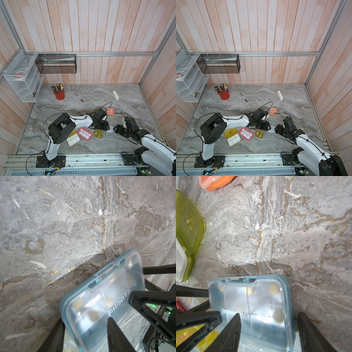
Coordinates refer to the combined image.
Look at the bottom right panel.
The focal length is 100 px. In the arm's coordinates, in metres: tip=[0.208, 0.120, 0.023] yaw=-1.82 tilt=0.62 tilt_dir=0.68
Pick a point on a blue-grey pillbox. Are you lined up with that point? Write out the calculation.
Blue-grey pillbox: pixel (251, 307)
Where the gripper would land if it went straight down: (271, 318)
Error right in the image ≈ -0.020 m
Error up in the image ≈ 0.007 m
Image right, in the arm's axes = (cos(yaw), sin(yaw)) = (cos(-1.82), sin(-1.82)) = (-0.247, -0.969)
Image up, in the arm's axes = (-sin(yaw), cos(yaw)) = (0.969, -0.247)
Move = error right × image right + error up × image up = -0.020 × (-0.247, -0.969) + 0.007 × (0.969, -0.247) = (0.012, 0.018) m
Target = tip + move = (0.208, 0.120) + (0.012, 0.018) = (0.220, 0.138) m
Length of the move = √(0.012² + 0.018²) = 0.022 m
Lined up (within 0.02 m)? 0.022 ≥ 0.02, so no
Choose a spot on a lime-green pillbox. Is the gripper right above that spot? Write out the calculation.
Lime-green pillbox: pixel (185, 226)
Where the gripper would land if it went straight down: (271, 318)
Error right in the image ≈ -0.187 m
Error up in the image ≈ 0.102 m
Image right, in the arm's axes = (cos(yaw), sin(yaw)) = (cos(-1.82), sin(-1.82)) = (-0.247, -0.969)
Image up, in the arm's axes = (-sin(yaw), cos(yaw)) = (0.969, -0.247)
Move = error right × image right + error up × image up = -0.187 × (-0.247, -0.969) + 0.102 × (0.969, -0.247) = (0.145, 0.156) m
Target = tip + move = (0.208, 0.120) + (0.145, 0.156) = (0.353, 0.276) m
Length of the move = √(0.145² + 0.156²) = 0.213 m
Lined up (within 0.02 m)? 0.213 ≥ 0.02, so no
